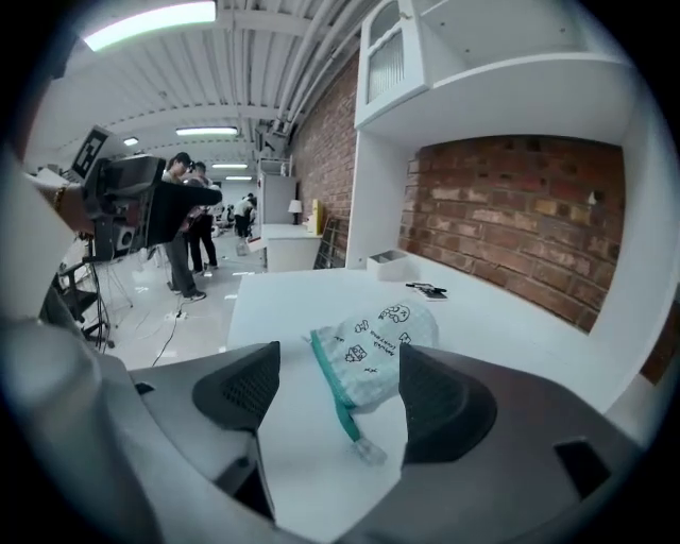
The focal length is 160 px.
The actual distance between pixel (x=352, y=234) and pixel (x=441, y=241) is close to 0.34m.
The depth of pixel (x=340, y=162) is 1.18m.
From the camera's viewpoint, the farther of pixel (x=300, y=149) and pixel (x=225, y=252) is pixel (x=225, y=252).
